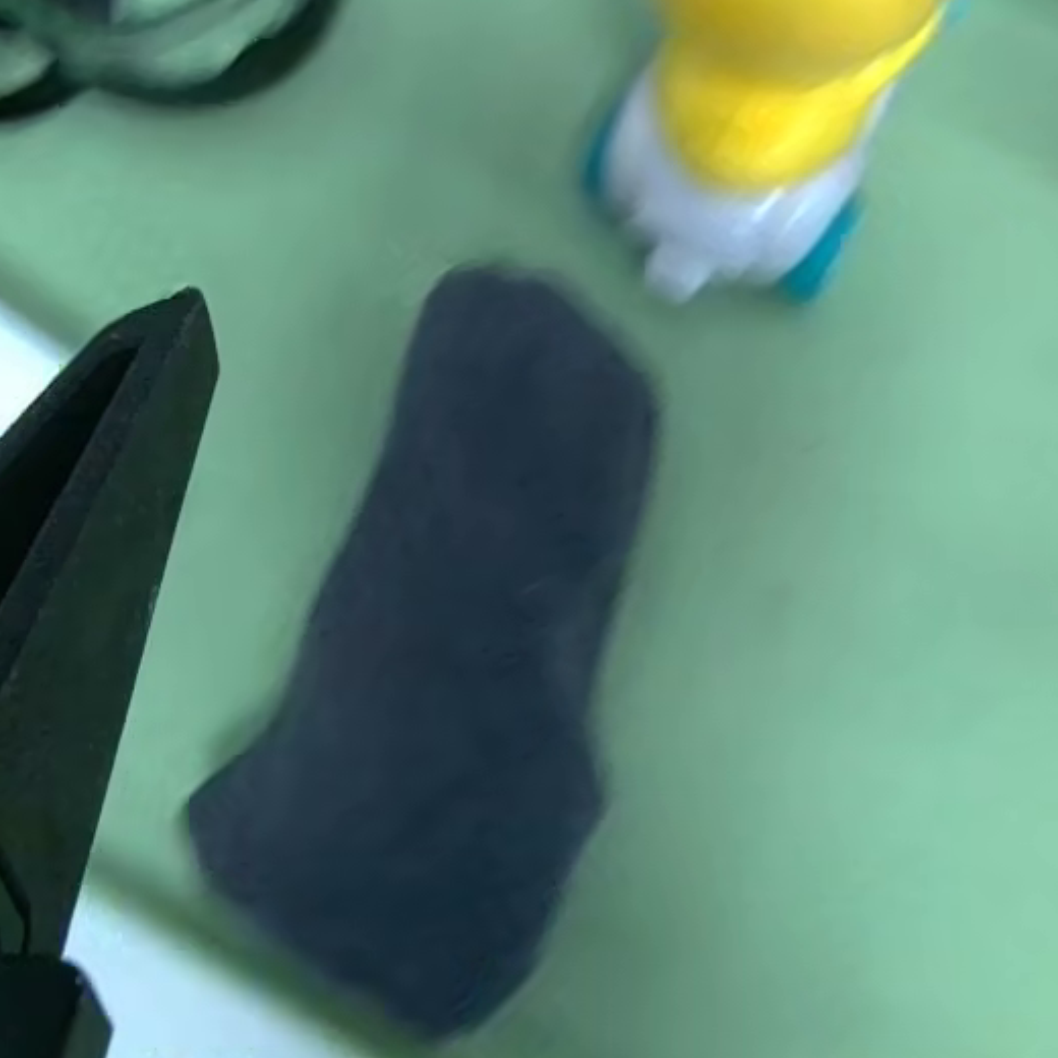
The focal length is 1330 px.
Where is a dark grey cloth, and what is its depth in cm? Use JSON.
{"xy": [393, 820], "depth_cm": 21.8}
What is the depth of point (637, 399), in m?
0.249
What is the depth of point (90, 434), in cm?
10.6
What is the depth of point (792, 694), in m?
0.275
